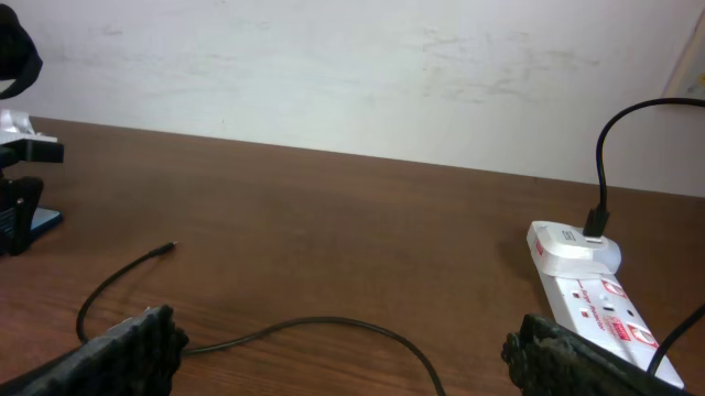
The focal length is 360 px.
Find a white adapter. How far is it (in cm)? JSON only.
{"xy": [593, 308], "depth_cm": 30.0}
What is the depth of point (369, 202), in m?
0.491
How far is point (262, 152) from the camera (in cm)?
62.5
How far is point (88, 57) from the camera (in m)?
0.647
